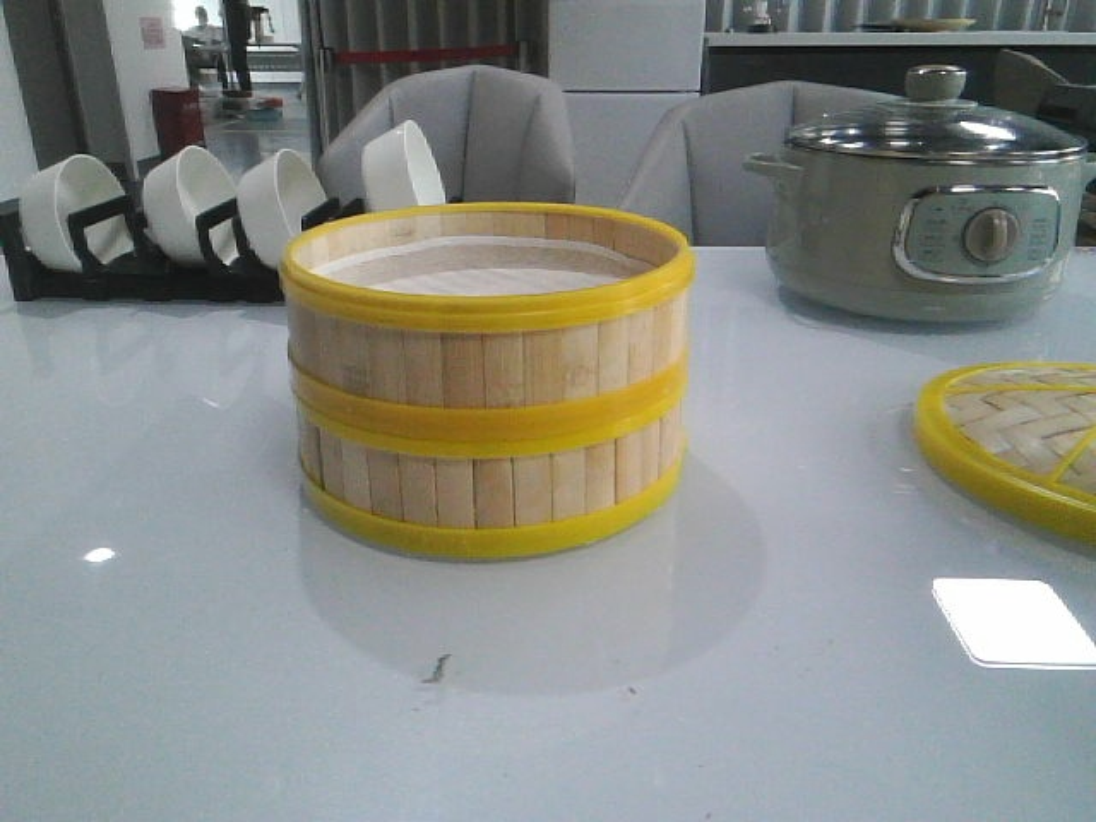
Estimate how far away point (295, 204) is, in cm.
82.8
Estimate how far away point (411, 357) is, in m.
0.368
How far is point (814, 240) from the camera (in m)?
0.695
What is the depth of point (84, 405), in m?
0.575
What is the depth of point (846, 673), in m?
0.335
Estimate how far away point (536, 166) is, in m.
1.472
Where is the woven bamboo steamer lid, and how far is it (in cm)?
(1021, 437), 45.6 cm
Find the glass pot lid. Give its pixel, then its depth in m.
(934, 119), 0.699 m
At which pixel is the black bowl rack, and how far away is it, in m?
(112, 262), 0.843 m
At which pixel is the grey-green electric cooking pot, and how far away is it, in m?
(874, 240), 0.659 m
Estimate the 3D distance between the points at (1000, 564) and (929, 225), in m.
0.324
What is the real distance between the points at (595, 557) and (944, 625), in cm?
15.6
